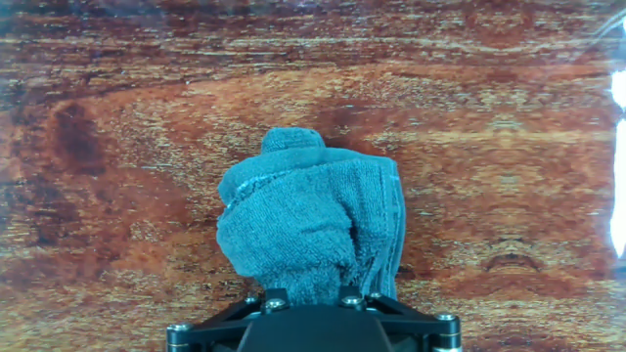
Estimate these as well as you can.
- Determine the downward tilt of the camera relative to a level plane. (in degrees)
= 83
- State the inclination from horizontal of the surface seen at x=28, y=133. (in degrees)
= 0
